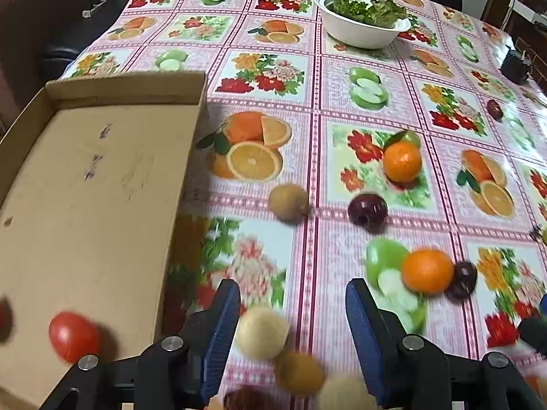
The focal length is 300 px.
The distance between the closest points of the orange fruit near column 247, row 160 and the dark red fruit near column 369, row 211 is 6 centimeters.
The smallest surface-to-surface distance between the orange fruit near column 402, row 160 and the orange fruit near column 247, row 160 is 8 centimeters.
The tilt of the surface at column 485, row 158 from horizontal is 0 degrees.
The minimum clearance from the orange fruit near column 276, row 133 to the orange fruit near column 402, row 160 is 8 centimeters.
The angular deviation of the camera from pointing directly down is 34 degrees.
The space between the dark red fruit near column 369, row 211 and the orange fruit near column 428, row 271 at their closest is 3 centimeters.
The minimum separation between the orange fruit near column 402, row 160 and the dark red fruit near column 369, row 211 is 4 centimeters.
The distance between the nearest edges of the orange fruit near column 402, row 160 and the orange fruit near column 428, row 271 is 7 centimeters.
